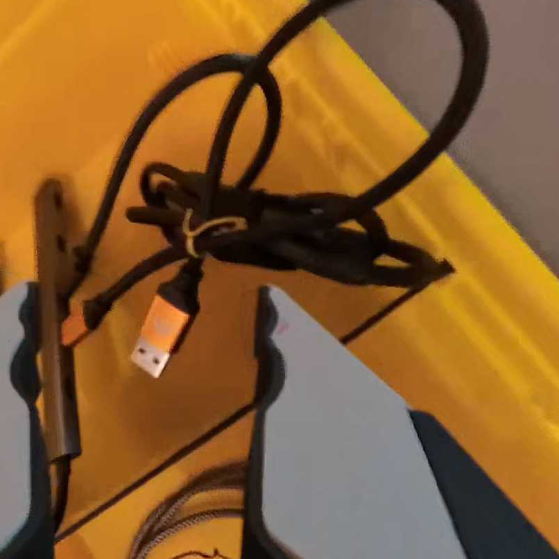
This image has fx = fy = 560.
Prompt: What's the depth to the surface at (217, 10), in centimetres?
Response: 17.8 centimetres or so.

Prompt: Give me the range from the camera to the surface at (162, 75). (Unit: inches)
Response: Roughly 9.1 inches.

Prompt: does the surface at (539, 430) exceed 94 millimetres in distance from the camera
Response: Yep.

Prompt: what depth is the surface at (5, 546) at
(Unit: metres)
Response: It's roughly 0.060 metres from the lens.

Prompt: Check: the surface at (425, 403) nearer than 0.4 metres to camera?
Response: Yep.

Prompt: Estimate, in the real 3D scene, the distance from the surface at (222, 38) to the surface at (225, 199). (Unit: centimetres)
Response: 6.3 centimetres

